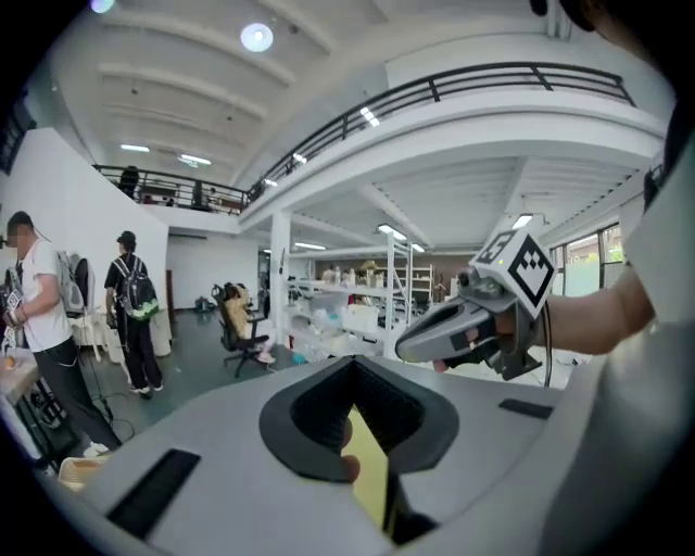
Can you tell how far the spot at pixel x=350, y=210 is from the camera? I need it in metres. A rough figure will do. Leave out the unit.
3.3
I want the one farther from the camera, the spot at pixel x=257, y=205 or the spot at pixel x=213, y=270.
spot at pixel x=213, y=270
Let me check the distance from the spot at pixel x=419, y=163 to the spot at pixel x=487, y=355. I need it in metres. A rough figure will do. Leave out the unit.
1.7
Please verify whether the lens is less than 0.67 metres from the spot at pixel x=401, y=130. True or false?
false
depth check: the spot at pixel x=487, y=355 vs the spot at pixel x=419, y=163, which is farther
spot at pixel x=419, y=163
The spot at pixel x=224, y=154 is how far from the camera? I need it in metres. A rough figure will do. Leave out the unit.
4.9
